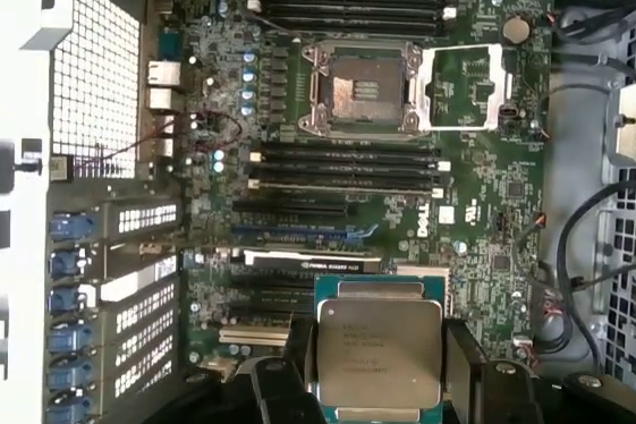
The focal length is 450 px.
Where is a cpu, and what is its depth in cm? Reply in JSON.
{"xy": [381, 350], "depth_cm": 15.6}
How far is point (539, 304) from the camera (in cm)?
35.6
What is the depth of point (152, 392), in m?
0.10
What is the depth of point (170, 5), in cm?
33.1
